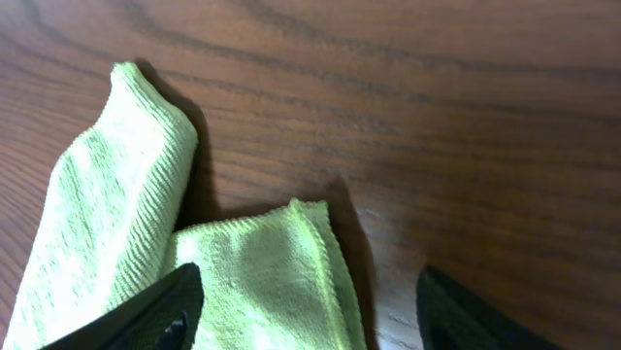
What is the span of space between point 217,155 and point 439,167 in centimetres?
9.1

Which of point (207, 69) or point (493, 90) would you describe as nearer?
point (493, 90)

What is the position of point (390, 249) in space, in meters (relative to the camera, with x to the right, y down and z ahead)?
(0.027, 0.025, 0.104)

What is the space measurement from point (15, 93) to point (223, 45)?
21.1 cm

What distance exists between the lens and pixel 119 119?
0.524 ft

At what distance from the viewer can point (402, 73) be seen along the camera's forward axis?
0.10 meters

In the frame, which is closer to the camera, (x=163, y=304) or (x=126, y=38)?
(x=163, y=304)

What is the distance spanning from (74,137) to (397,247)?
0.20 m

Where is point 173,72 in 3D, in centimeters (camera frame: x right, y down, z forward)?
(-6.7, -5.0, 15.6)

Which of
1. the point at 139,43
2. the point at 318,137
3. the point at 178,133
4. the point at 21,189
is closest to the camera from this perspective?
the point at 318,137

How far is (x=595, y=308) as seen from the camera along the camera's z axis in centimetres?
7.9

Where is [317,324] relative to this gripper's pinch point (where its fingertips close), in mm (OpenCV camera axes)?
(4, 15, 9)

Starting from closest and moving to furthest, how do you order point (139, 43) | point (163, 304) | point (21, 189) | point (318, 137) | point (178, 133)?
point (163, 304) < point (318, 137) < point (178, 133) < point (139, 43) < point (21, 189)

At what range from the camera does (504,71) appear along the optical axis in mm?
90

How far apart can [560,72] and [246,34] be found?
0.11 m

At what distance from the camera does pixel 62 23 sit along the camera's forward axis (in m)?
0.21

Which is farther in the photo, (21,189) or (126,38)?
(21,189)

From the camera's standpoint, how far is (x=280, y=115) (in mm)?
125

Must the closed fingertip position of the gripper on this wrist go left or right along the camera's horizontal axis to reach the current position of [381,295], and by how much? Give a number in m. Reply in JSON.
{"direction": "right", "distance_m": 0.025}

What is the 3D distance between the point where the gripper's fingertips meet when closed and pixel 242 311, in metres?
0.03

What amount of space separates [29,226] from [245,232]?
20.5 cm

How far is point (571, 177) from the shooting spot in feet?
0.27

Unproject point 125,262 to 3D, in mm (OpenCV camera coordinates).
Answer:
(-72, 35, 123)

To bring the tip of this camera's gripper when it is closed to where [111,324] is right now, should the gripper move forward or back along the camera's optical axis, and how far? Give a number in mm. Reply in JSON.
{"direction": "back", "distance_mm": 34}

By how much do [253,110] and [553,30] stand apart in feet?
0.33

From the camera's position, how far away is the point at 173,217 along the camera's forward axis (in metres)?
0.14

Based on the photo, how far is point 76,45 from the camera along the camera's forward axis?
199mm
